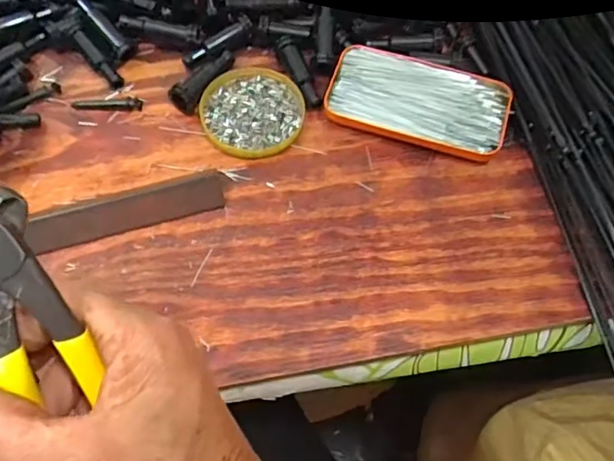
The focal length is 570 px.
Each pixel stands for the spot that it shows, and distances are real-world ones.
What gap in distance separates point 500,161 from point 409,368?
7.17 inches

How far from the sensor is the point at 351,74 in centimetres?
47.5

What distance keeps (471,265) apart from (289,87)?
0.21 m

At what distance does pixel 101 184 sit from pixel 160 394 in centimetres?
27.7

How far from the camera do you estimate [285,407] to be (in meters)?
0.60

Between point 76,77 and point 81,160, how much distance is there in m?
0.09

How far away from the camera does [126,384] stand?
20.7cm

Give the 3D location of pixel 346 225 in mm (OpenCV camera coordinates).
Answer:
(30, -4, 434)

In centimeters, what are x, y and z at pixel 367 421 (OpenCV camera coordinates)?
(10.9, 34.8, 103.9)

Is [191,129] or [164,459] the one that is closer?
[164,459]

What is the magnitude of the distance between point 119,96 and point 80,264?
0.15 metres

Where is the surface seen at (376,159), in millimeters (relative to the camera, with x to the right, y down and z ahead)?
(56, -58, 463)

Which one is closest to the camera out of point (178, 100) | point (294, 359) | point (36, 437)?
point (36, 437)

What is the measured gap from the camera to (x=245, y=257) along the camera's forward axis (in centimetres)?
42.0

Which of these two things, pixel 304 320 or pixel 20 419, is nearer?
pixel 20 419

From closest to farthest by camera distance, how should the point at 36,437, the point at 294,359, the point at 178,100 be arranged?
the point at 36,437, the point at 294,359, the point at 178,100

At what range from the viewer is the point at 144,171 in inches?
17.78

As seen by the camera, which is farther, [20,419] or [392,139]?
[392,139]

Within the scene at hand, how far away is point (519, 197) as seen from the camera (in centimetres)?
44.7

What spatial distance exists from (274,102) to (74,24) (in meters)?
0.19

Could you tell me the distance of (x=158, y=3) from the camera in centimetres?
49.0

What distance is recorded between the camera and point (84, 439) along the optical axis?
19.7cm

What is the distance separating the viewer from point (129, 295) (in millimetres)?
404
